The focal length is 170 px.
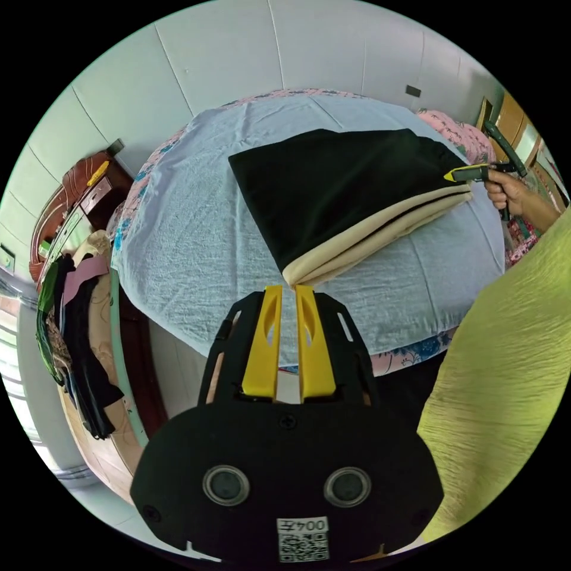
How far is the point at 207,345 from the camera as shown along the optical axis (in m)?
0.235

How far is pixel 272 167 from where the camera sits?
293 mm

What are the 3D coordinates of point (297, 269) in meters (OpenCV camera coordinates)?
(0.011, -0.029, 0.218)

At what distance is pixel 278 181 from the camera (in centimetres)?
28.8

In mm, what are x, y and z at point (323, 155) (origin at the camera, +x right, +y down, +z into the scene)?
(76, -301, 295)

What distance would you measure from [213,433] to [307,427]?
0.031 m

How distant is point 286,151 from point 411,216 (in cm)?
28.9

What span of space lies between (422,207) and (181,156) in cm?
70.4

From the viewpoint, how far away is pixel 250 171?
29.4cm

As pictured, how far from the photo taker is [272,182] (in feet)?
0.947

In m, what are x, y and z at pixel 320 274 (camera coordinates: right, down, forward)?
(0.044, -0.024, 0.229)

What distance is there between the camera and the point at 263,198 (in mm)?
284

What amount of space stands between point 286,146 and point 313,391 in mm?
439

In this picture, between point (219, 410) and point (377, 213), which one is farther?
point (377, 213)

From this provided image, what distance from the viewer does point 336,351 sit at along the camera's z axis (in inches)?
3.00

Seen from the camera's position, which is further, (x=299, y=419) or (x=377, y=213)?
(x=377, y=213)

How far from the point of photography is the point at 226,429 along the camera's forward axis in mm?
42

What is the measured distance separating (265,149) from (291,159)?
0.068 meters

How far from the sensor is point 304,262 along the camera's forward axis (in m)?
0.216

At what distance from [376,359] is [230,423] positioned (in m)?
0.223
